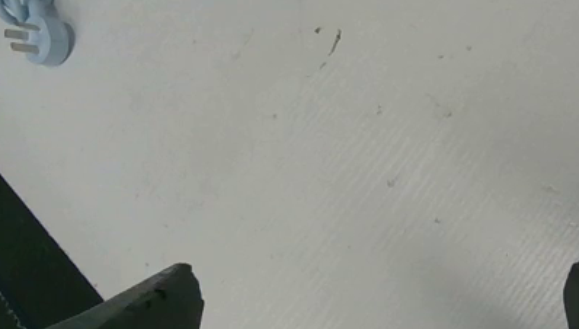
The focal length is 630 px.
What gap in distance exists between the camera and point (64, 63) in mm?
514

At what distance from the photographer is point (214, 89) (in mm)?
429

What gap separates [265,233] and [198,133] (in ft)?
0.290

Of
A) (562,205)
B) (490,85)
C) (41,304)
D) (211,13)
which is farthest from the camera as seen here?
(41,304)

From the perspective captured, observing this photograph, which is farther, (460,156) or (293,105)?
(293,105)

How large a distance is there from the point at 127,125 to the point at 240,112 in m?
0.097

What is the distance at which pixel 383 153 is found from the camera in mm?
353

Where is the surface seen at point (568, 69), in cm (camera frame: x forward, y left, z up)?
(30.7, -14.3, 4.9)

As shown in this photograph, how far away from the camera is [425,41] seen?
35.3 cm

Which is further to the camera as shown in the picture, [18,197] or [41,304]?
[18,197]

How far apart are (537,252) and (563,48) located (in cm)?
10.6

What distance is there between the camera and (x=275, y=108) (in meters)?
0.400

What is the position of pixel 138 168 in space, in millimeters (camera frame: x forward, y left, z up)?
(452, 100, -3)

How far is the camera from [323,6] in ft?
1.298

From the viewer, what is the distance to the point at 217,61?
1.420 ft

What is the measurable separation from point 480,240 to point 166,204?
215 millimetres

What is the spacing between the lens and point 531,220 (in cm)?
30.1

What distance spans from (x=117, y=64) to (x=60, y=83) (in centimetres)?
5.7

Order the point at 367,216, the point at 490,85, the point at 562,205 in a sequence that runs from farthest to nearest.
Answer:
the point at 367,216
the point at 490,85
the point at 562,205

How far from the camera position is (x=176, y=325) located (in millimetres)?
137

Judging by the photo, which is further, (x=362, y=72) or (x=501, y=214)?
(x=362, y=72)

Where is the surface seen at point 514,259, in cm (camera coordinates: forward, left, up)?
(30.1, -11.3, -4.8)

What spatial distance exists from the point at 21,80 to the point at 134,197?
16.3cm
